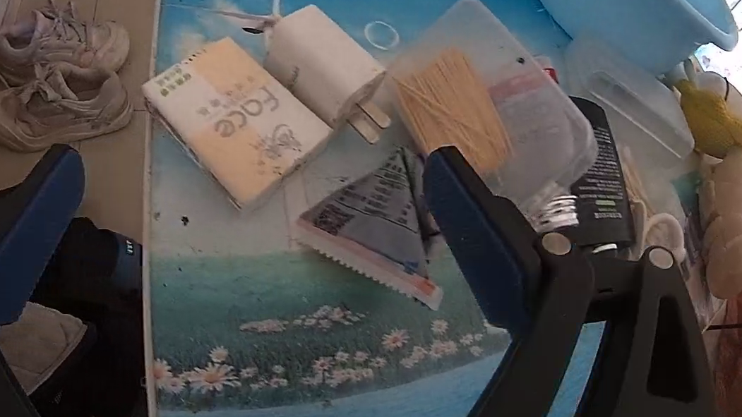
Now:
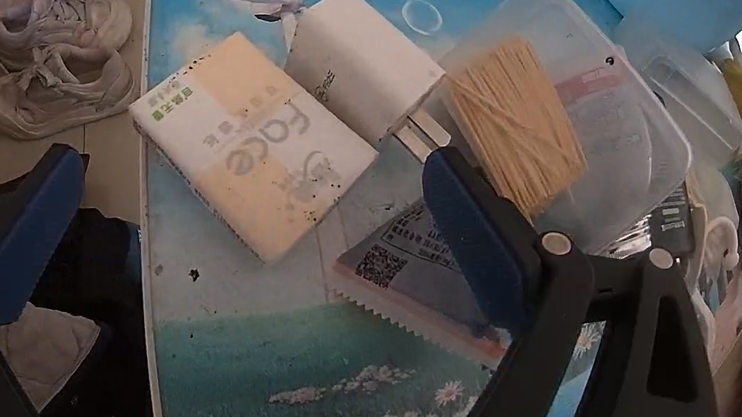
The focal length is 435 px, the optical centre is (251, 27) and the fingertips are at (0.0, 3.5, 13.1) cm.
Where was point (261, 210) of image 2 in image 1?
[239, 164]
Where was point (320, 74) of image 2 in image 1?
[288, 69]
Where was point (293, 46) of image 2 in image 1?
[269, 49]
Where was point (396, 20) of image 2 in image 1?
[357, 37]
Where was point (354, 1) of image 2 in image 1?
[317, 15]
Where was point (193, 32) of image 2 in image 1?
[192, 39]
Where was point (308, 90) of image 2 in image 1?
[280, 81]
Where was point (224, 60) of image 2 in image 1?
[215, 55]
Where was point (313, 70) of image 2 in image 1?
[283, 66]
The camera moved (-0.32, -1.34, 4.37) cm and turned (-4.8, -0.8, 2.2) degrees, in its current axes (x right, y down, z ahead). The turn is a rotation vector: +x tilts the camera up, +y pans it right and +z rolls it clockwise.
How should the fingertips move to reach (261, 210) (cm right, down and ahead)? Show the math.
Same point in image 1: (239, 164)
Lens distortion: small
Without the rotation = (239, 164) rotated by (4.8, 0.8, -2.2) degrees = (250, 125)
Disparity in y = 125 - 210 = -85 px
Pixels from centre = 125 - 27 = 98 px
Depth = (focal length * move down - pixels from centre * move ahead) / disparity = (435 * (-1.34) - 98 * 4.37) / (-85) = (-582.9 - 428.26) / (-85) = -1011.16 / (-85) = 11.9 cm
Right of the camera ≈ 0.3 cm
Down from the camera ≈ 5.4 cm
From the fingertips = (right, down, depth) - fingertips = (0.3, 5.4, 11.9) - (0.0, 3.5, 13.1) = (0.3, 1.9, -1.2) cm
Would closing now pinch that exact spot? maybe
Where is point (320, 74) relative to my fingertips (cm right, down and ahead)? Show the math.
Same point in image 1: (288, 69)
Lens distortion: small
Without the rotation = (288, 69) rotated by (4.8, 0.8, -2.2) degrees = (295, 31)
Disparity in y = 31 - 74 = -43 px
Pixels from centre = 31 - 27 = 4 px
Depth = (focal length * move down - pixels from centre * move ahead) / disparity = (435 * (-1.34) - 4 * 4.37) / (-43) = (-582.9 - 17.48) / (-43) = -600.38 / (-43) = 14.0 cm
Right of the camera = (x - centre x) * depth / focal length = (320 - 251) * 14.0 / 435 = 2.2 cm
Down from the camera = (y - centre y) * depth / focal length = (74 - 27) * 14.0 / 435 = 1.5 cm
From the fingertips = (right, down, depth) - fingertips = (2.2, 1.5, 14.0) - (0.0, 3.5, 13.1) = (2.2, -2.0, 0.9) cm
Would closing now pinch that exact spot? maybe
